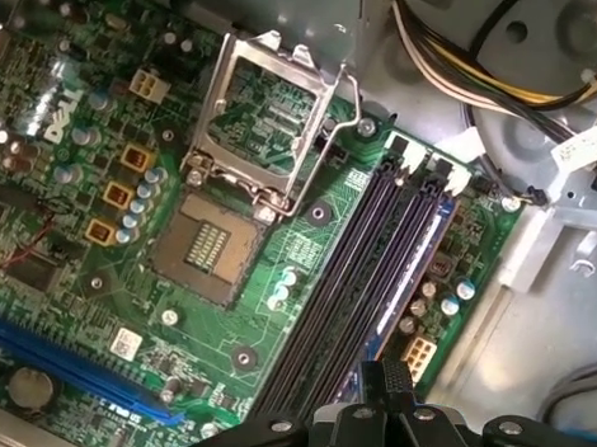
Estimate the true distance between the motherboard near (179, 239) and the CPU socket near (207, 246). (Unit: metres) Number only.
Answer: 0.013
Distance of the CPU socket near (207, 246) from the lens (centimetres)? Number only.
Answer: 22.6
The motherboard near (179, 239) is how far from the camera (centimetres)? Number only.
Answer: 22.4
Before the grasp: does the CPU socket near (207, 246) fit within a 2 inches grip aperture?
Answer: yes
